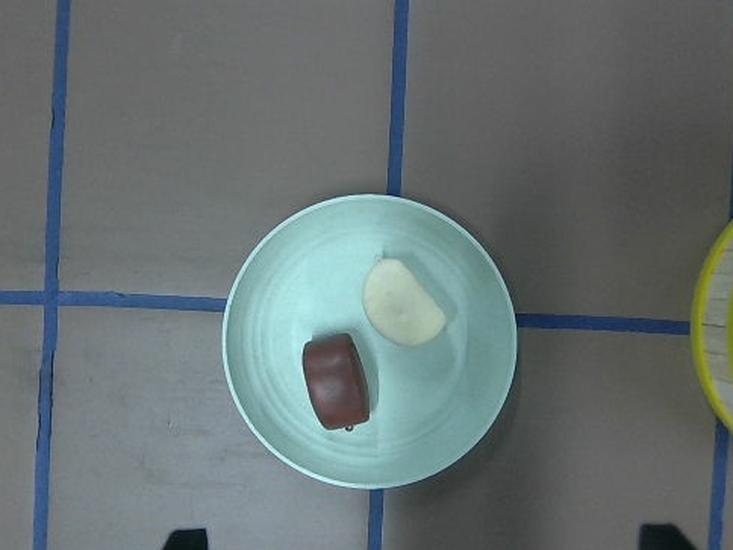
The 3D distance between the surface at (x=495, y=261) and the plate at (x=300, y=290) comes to 141 millimeters.
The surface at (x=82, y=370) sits 506 millimeters from the camera.
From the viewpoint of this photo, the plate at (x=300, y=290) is 500 millimeters away.
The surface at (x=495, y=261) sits 500 millimeters from the camera.
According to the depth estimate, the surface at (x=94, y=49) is 508 millimeters from the camera.
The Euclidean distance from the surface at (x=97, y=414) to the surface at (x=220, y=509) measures 113 millimeters.
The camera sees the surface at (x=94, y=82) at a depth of 507 millimeters.
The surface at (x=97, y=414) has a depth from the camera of 506 millimeters.
